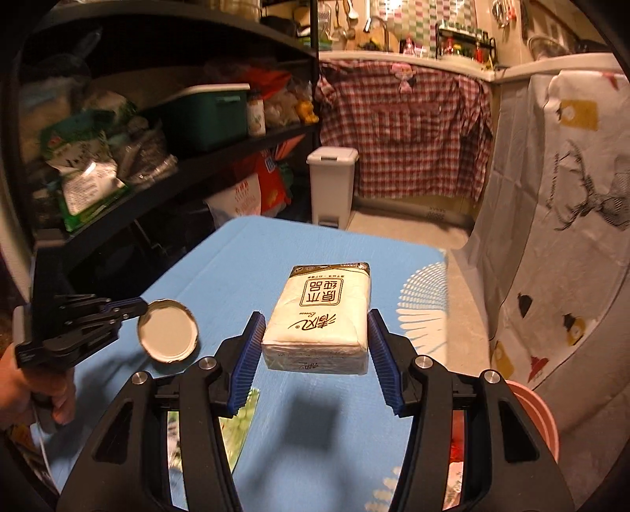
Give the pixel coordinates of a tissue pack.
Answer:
[322,311]

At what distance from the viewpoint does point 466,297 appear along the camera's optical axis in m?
0.746

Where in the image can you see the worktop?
(205, 260)

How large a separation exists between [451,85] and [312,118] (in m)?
0.665

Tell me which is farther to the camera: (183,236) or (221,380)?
(183,236)

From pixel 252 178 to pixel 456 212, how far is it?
1.012 m

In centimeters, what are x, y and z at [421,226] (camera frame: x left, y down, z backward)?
(-55.0, -16.3, -115.2)

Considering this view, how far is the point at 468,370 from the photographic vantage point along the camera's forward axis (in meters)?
0.523

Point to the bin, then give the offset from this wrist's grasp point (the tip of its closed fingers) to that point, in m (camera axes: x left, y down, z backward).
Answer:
[331,185], offset (-0.070, -0.343, -0.853)

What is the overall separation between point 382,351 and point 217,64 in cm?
90.0

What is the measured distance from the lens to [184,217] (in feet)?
1.853

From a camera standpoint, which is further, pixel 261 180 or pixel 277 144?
pixel 261 180

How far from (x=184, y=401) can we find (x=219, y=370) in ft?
0.060

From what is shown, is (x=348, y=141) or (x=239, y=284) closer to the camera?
(x=239, y=284)

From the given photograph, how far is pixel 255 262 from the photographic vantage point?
16.19 inches

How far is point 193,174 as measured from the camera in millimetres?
430

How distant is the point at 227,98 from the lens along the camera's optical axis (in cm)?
47.3

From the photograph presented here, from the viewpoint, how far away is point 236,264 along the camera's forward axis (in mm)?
407

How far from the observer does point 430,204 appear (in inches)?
44.83

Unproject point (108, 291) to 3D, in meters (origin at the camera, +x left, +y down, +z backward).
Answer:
(0.486, 0.079, -0.413)
